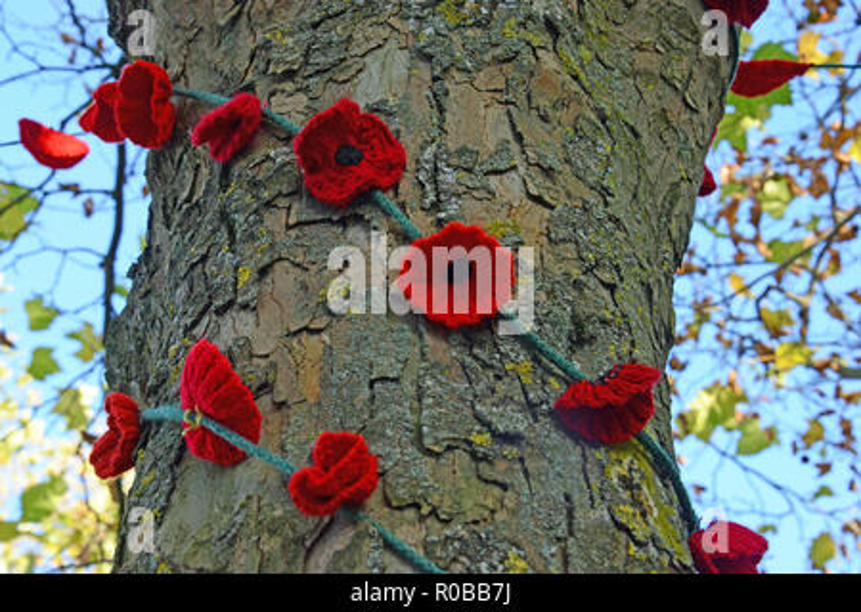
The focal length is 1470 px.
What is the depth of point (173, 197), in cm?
117.1
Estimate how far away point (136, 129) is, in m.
1.177
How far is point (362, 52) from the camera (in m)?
1.120
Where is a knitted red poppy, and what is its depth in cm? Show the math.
Location: (217, 404)
Endpoints: (201, 341), (232, 463)
Span in the image = √((232 - 201)² + (463 - 341)²) = 126 px
True span ≈ 8.2 cm
Depth = focal length · true span / span in the image = 1470 · 8.2 / 126 = 95.7 cm
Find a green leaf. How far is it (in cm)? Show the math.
Location: (710, 412)
Endpoints: (682, 433), (743, 393)
Span in the image = √((743 - 682)² + (433 - 393)²) = 73 px
True span ≈ 13.9 cm
Depth = focal length · true span / span in the image = 1470 · 13.9 / 73 = 279.9 cm
